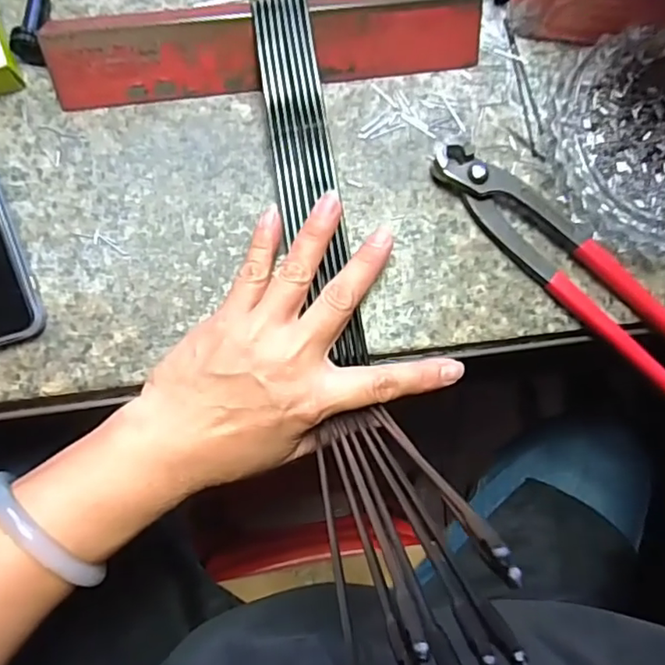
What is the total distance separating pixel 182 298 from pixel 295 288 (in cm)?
6.5

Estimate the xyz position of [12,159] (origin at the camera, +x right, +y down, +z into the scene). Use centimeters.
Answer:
(-16.6, -8.9, 32.1)

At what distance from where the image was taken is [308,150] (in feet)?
1.04

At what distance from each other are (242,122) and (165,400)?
161 mm

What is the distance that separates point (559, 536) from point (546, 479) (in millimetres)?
56

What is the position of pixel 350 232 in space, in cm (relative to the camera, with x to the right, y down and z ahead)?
(1.1, -5.4, 32.9)

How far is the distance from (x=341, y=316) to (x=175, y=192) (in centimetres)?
11.7

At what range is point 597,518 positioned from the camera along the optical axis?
485 mm

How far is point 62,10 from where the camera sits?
1.109 feet

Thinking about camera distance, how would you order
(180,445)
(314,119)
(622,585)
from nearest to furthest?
(180,445) < (314,119) < (622,585)

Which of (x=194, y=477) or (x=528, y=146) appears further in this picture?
(x=528, y=146)

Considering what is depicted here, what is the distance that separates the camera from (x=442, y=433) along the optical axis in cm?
118.1

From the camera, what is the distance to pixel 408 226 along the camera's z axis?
1.089 ft

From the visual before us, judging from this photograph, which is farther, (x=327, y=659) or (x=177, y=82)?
(x=177, y=82)

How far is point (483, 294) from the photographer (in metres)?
0.33

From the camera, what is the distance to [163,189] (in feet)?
1.07

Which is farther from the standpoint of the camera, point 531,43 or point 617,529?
point 617,529

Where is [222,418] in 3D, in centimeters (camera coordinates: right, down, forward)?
(-5.2, 4.2, 27.8)

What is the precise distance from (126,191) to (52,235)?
45 mm

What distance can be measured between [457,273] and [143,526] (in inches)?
8.29

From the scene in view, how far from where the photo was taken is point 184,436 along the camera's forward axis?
27.6 centimetres

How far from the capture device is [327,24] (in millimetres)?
326

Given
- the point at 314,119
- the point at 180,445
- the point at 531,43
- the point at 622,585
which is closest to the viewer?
the point at 180,445
